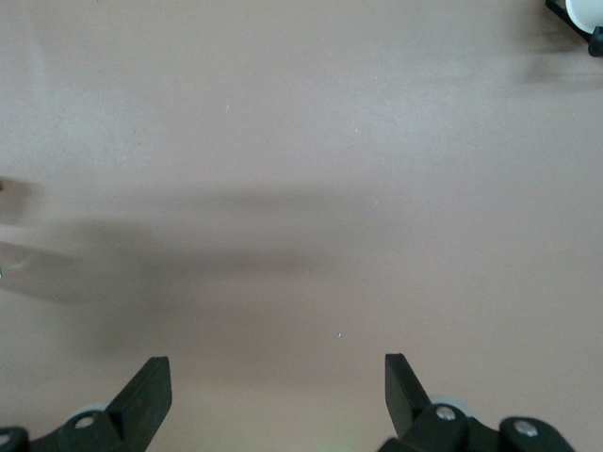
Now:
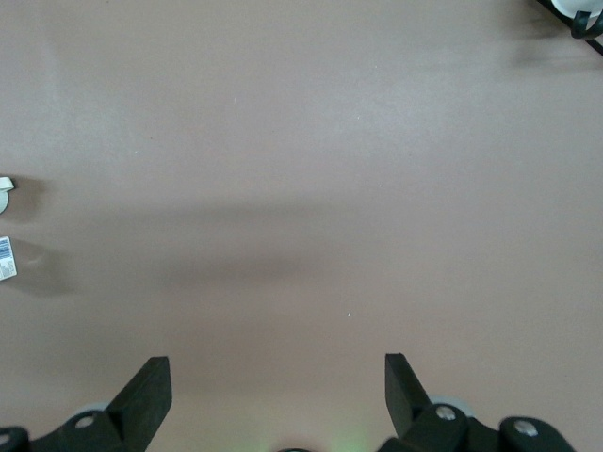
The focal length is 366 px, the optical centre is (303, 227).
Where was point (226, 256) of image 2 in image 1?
[214, 269]
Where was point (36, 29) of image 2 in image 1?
[23, 27]
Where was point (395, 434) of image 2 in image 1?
on the gripper
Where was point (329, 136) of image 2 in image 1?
[325, 148]
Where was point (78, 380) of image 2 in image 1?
[61, 387]
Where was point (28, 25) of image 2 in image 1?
[15, 22]
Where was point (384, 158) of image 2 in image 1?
[382, 174]
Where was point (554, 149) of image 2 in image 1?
[564, 171]
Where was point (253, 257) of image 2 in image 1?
[242, 271]
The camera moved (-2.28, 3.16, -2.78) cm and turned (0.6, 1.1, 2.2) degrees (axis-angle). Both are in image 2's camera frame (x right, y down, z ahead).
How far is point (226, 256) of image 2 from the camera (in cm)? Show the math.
Same point in image 1: (214, 269)
Lens distortion: small
With the camera's turn undone = (214, 269) rotated by (-0.6, -1.1, -2.2) degrees = (208, 277)
Disparity in y = 277 - 256 = 21 px
Pixels from centre = 277 - 227 = 50 px
Depth = (focal length * move down - pixels from centre * move ahead) / disparity = (366 * 3.16 - 50 * (-2.78)) / 21 = (1156.56 - (-139)) / 21 = 1295.56 / 21 = 61.7 cm
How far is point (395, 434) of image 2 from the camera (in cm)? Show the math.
Same point in image 1: it moves with the camera, so can't triangulate
Depth by eye ~ 67.1 cm
